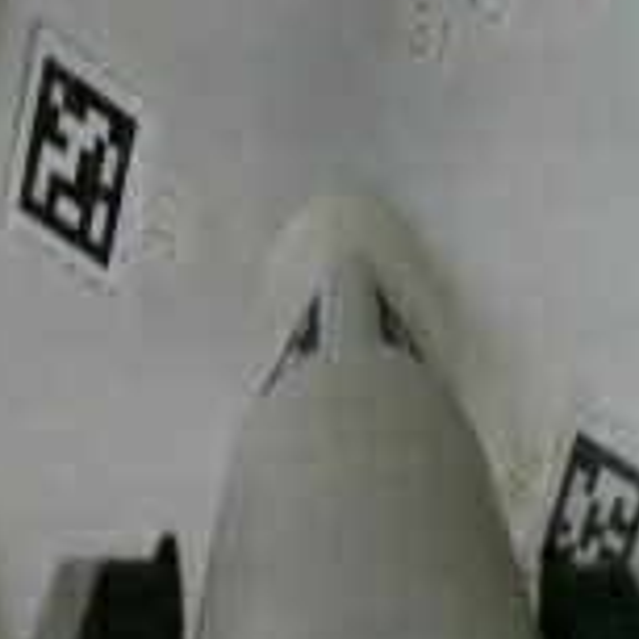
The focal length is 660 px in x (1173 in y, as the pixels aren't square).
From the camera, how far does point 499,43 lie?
140mm

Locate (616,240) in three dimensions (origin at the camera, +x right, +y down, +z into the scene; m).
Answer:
(0.066, -0.010, 0.148)

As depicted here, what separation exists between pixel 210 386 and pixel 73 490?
36 millimetres

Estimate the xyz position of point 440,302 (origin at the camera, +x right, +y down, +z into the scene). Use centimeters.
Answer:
(2.8, -0.2, 15.1)

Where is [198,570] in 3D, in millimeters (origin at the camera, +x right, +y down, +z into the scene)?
(-29, 34, 162)

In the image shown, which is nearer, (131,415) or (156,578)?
(156,578)

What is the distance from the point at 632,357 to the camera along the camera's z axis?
0.153m

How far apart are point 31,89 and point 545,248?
0.115 metres

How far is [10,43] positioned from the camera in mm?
140

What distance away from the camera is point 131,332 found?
0.497 ft

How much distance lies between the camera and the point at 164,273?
0.149 m

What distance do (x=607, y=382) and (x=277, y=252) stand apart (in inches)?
3.08

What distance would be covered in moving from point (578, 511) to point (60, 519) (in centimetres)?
12.4

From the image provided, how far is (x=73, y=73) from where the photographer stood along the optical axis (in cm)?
14.1

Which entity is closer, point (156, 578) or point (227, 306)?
point (156, 578)

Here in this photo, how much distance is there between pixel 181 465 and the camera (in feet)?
0.517

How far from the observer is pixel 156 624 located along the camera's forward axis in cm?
7.7

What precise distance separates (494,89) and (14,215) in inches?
4.21

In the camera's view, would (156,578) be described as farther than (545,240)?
No

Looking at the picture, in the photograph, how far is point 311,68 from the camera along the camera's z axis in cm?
14.1

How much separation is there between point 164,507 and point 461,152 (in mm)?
84
